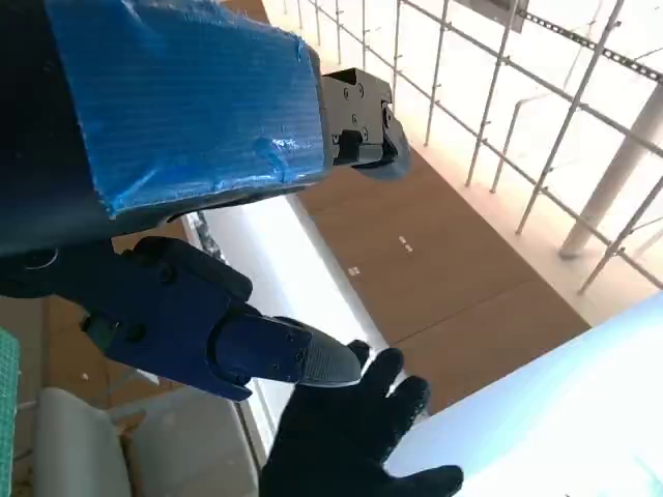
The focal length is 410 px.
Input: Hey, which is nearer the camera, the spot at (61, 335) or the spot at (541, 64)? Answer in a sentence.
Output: It's the spot at (61, 335).
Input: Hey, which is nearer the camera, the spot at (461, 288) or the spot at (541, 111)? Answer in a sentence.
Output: It's the spot at (461, 288).
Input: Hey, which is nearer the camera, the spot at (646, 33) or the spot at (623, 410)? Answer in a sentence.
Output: It's the spot at (623, 410).
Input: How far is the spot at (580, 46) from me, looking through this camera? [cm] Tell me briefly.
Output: Roughly 223 cm from the viewpoint.
